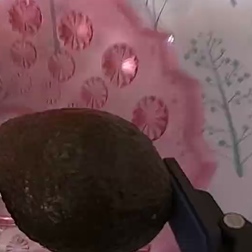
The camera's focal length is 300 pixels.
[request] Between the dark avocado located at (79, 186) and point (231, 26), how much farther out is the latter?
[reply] The depth offset of point (231, 26) relative to the dark avocado located at (79, 186) is 17.6 centimeters.
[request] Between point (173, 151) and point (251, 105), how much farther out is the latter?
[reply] The depth offset of point (251, 105) relative to point (173, 151) is 6.8 centimeters.
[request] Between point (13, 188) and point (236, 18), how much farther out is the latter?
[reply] The depth offset of point (236, 18) relative to point (13, 188) is 17.3 centimeters.
